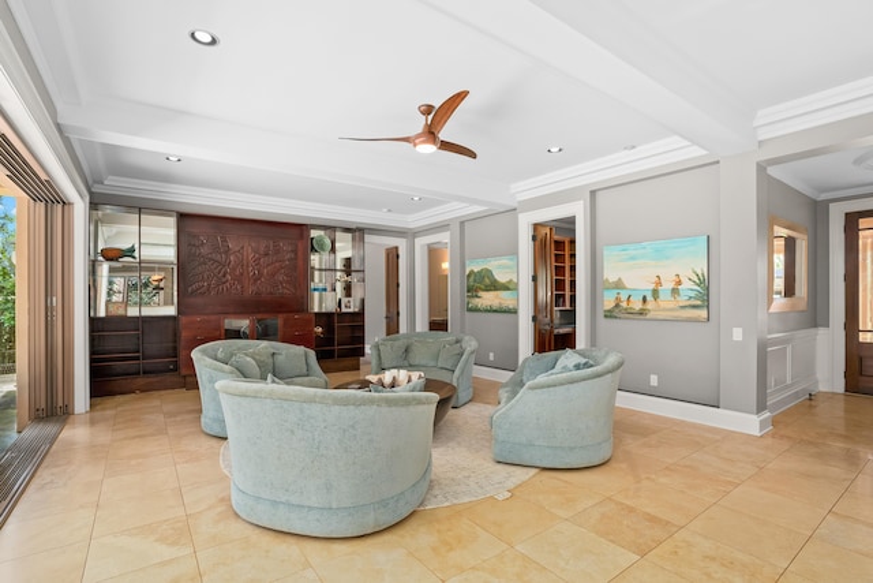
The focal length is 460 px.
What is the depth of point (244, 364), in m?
4.23
